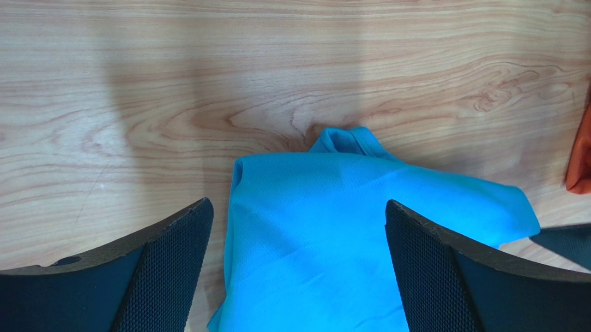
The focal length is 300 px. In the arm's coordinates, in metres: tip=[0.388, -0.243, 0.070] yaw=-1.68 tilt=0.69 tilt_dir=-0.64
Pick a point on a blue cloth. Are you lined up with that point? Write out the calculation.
Blue cloth: pixel (310, 278)
Spot straight below the gripper: (282, 190)
Gap right in the image: about 0.020 m
Gap up in the image: about -0.065 m
Image right, in the arm's axes = (cos(yaw), sin(yaw)) = (cos(-1.68), sin(-1.68)) = (-0.109, -0.994)
Image up, in the arm's axes = (-sin(yaw), cos(yaw)) = (0.994, -0.109)
Move = gap right * image right + gap up * image up = 0.020 * (-0.109, -0.994) + (-0.065) * (0.994, -0.109) = (-0.067, -0.013) m
Goal = tip + move = (0.388, -0.243) + (-0.067, -0.013) = (0.321, -0.256) m
Distance to move = sqrt((-0.067)^2 + (-0.013)^2) = 0.068 m
Lined up (within 0.02 m)? 0.068 >= 0.02, so no
